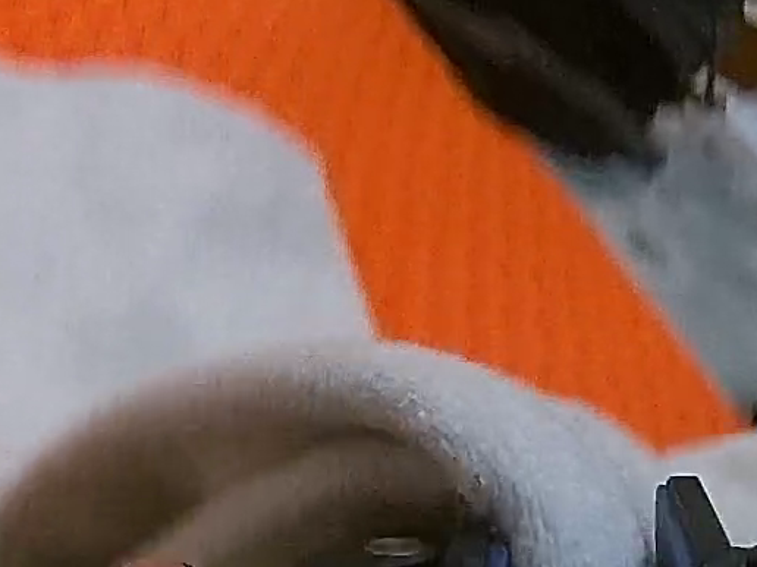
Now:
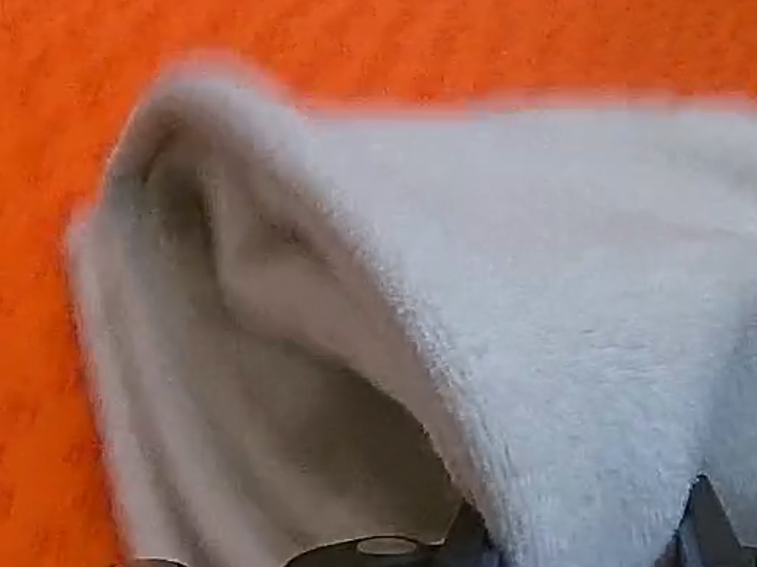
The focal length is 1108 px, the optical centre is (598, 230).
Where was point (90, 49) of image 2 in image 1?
out of view
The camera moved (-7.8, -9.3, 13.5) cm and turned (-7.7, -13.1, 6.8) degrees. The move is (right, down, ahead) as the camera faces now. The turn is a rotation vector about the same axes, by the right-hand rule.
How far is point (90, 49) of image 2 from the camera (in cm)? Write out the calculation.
In image 1: out of view, so can't triangulate
Estimated depth: about 41.9 cm
